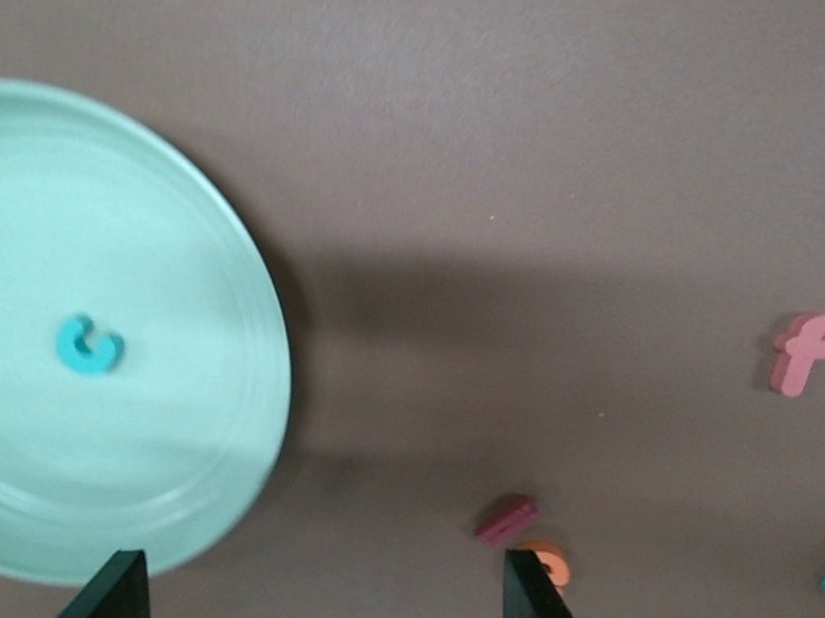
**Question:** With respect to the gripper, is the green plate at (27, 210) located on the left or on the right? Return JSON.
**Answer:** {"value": "left"}

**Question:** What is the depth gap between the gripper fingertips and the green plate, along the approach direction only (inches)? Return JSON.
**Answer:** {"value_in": 3.0}

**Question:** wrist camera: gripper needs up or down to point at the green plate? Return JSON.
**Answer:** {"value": "up"}

